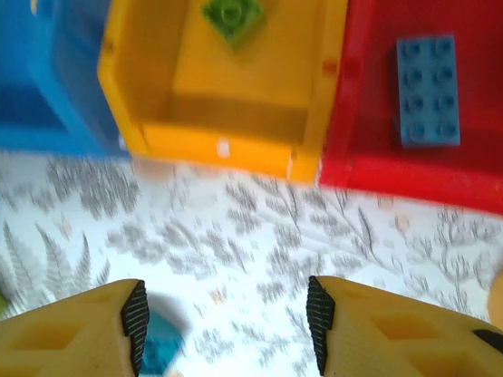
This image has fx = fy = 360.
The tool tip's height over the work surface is 150mm.
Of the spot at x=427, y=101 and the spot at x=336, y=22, the spot at x=427, y=101 is lower.
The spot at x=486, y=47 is 0mm above the work surface.
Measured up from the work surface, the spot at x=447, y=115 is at 23mm.
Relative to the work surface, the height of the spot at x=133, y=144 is 39mm.
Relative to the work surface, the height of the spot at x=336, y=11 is 78mm.
